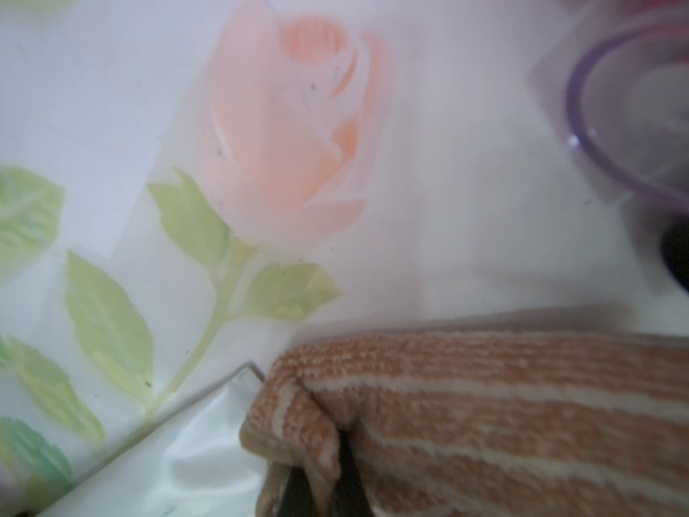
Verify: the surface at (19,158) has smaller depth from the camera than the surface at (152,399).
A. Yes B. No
A

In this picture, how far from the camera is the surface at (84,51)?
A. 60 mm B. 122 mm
A

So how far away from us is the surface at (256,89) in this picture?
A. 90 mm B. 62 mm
B

